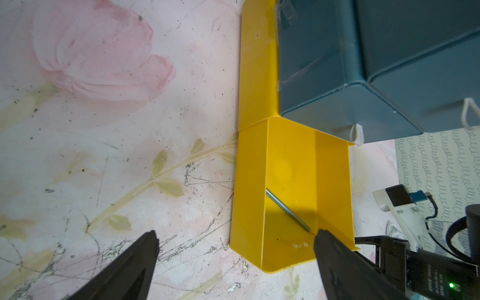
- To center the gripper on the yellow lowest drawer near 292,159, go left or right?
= right
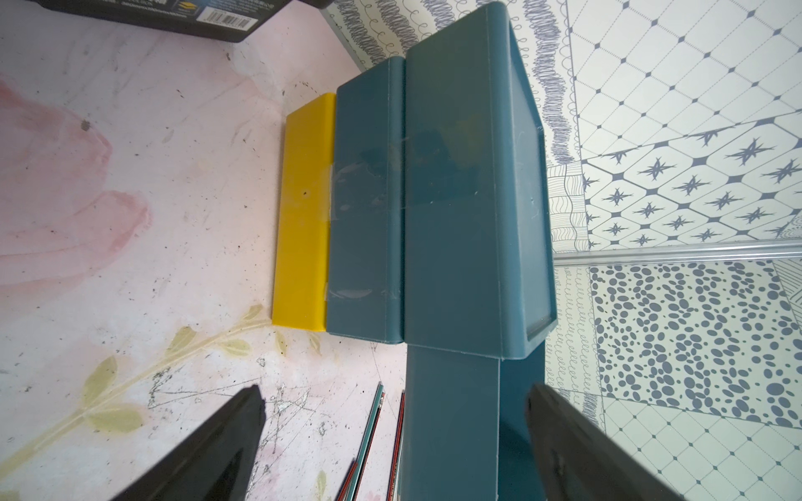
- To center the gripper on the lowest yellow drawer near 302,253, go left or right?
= left
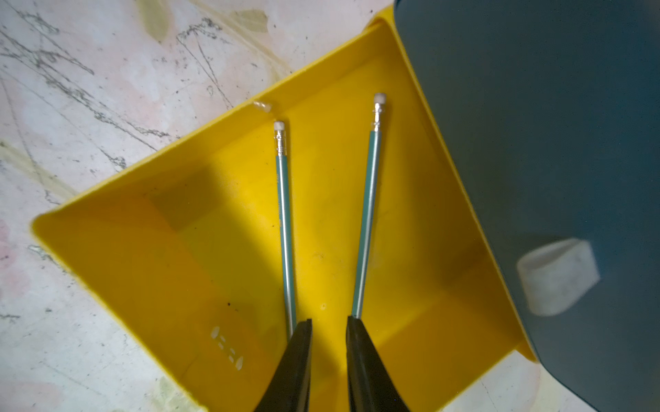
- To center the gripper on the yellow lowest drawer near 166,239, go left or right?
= left
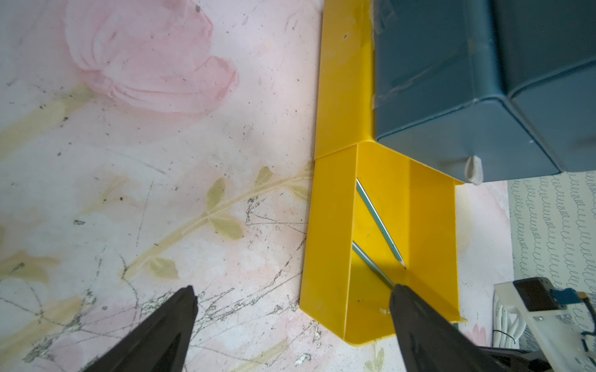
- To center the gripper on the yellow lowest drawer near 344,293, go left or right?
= right
